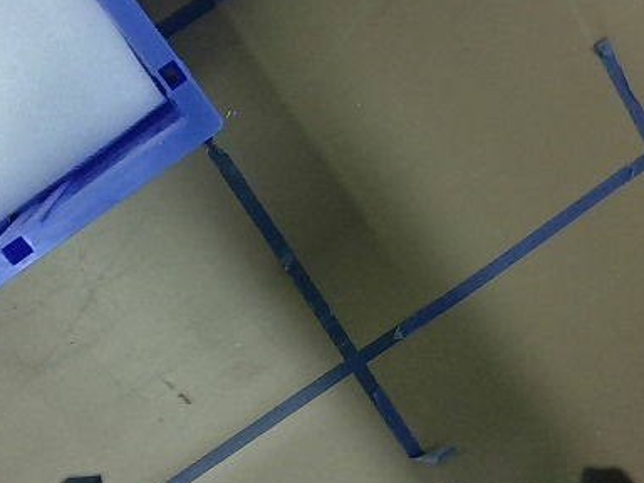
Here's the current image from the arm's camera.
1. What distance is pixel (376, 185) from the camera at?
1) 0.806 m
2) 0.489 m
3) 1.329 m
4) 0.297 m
2
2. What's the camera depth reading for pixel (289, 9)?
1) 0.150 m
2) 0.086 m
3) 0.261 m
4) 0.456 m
4
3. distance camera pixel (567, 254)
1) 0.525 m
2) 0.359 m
1
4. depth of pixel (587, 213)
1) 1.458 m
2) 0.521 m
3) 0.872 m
2
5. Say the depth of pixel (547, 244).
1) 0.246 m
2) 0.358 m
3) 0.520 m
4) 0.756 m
3
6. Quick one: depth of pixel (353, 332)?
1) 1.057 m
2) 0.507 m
2
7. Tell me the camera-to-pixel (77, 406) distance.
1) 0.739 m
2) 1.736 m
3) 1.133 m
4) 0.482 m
4
